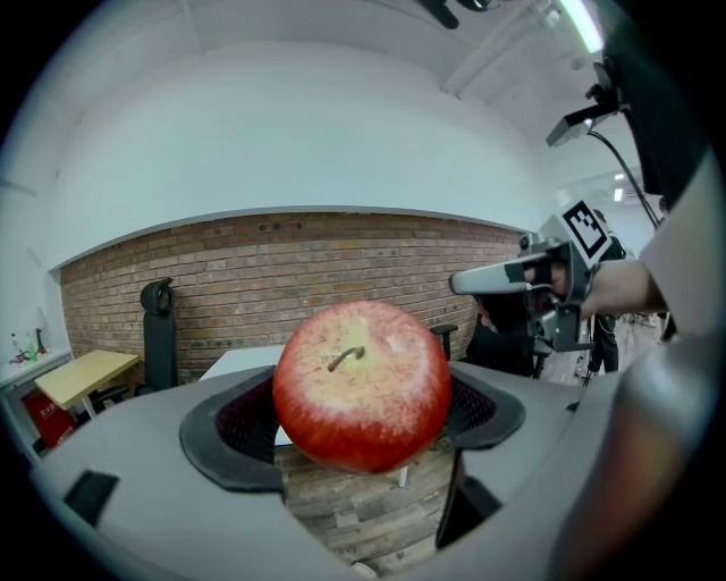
Say the depth of point (501, 207).
Answer: about 121.2 centimetres
I need to know which is nearer the camera, point (319, 429) or point (294, 149).
Answer: point (319, 429)
How far away from the viewer does point (423, 207) sit?
Answer: about 91.9 centimetres
Tell me if point (423, 176) is beyond 200 centimetres from the camera.
Answer: no
